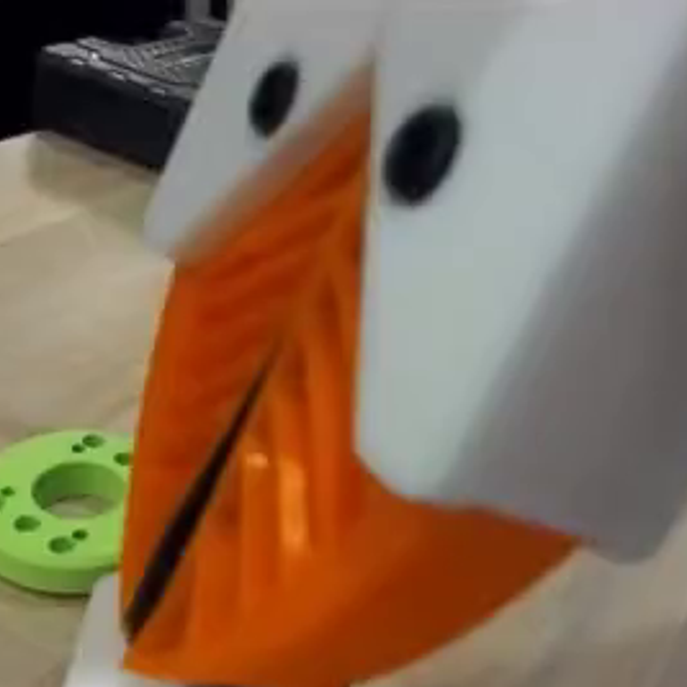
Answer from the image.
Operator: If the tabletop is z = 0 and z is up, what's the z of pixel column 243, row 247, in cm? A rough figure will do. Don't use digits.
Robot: Twenty-three centimetres
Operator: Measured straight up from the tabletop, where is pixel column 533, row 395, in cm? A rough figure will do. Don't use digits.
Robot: Twenty-four centimetres
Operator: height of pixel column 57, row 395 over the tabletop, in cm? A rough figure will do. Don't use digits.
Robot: Zero centimetres
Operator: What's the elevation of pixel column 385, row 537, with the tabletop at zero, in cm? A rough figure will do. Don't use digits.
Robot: Twenty-three centimetres
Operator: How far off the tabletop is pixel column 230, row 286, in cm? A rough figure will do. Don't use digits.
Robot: Twenty-two centimetres
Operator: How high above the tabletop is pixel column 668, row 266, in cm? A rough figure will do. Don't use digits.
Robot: Twenty-five centimetres
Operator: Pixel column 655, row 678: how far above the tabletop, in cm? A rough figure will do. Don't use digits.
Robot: Zero centimetres
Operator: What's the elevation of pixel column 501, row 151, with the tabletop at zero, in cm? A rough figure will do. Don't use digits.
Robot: Twenty-six centimetres
